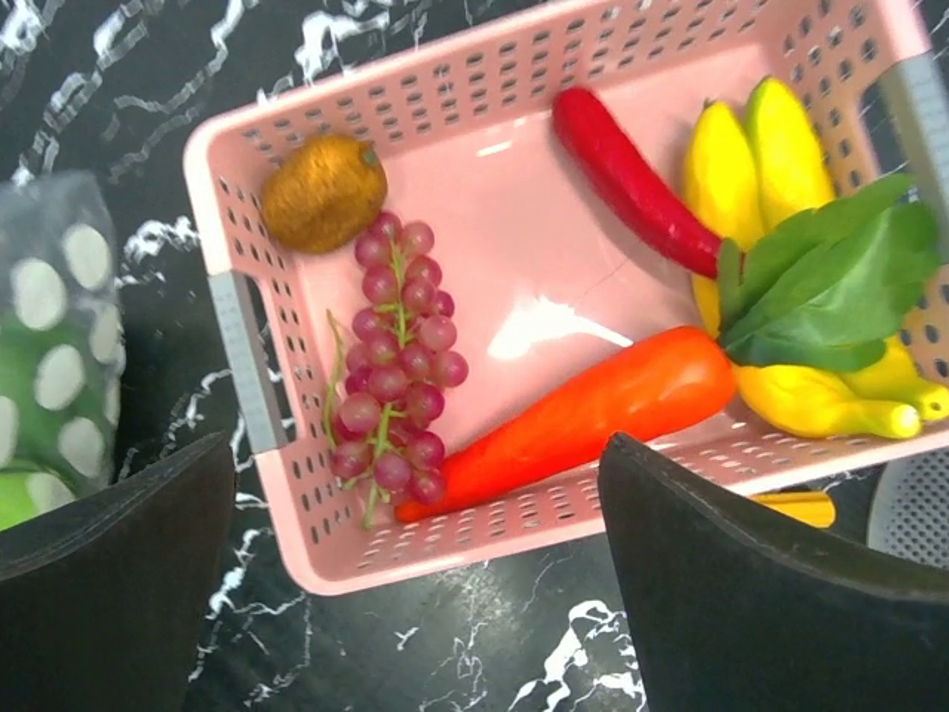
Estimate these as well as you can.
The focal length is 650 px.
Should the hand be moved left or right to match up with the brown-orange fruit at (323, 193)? The answer is left.
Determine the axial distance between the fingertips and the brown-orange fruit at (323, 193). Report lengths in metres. 0.164 metres forward.
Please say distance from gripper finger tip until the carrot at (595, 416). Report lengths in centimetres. Roughly 16.4 centimetres.
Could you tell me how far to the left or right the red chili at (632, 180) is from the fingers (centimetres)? 9.9 centimetres right or so.
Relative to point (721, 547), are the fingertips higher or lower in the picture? The fingertips are higher in the picture.
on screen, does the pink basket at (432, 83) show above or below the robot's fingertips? The pink basket at (432, 83) appears above the robot's fingertips in the picture.
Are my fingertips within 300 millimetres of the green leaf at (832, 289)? Yes
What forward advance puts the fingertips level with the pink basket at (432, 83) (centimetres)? The pink basket at (432, 83) is 19.6 centimetres ahead.
